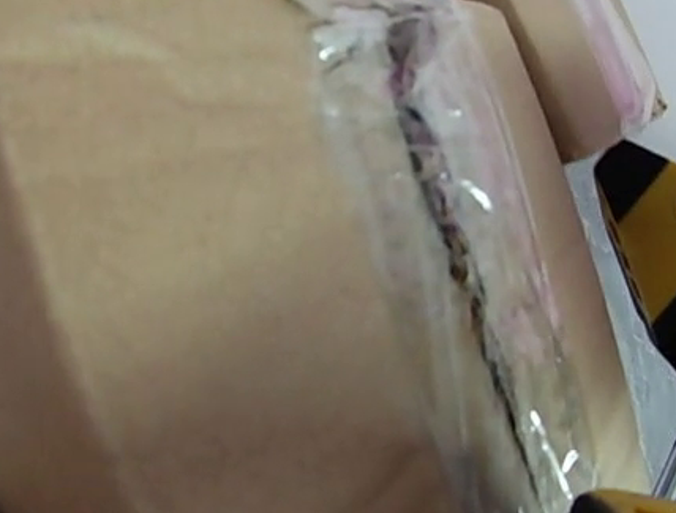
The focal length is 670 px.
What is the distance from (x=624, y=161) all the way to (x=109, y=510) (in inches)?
7.82

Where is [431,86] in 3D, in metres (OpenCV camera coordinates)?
(0.016, -0.029, 0.111)

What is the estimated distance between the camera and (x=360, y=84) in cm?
10.0

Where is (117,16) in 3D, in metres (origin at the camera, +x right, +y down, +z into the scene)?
(-0.027, -0.030, 0.076)

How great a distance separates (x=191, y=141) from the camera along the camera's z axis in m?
0.079

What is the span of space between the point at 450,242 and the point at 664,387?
0.639m

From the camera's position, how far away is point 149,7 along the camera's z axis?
7.9cm

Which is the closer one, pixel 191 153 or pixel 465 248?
pixel 191 153

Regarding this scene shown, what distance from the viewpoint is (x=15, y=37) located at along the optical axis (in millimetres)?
66

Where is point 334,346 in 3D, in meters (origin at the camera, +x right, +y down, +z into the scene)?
(0.000, 0.011, 0.085)

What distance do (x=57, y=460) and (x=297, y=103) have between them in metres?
0.057

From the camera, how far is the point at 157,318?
0.071 meters

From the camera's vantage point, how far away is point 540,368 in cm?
11.5

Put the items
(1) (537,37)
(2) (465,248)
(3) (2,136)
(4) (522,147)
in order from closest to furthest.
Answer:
(3) (2,136) < (2) (465,248) < (4) (522,147) < (1) (537,37)

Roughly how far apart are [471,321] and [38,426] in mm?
65

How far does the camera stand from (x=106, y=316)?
0.068 meters

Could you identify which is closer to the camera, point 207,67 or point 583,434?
point 207,67

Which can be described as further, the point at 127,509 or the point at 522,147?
the point at 522,147

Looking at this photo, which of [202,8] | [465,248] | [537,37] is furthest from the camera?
[537,37]

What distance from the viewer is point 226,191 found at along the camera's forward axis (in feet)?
0.265

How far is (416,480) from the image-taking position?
0.287 ft

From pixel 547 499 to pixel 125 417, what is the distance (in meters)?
0.077
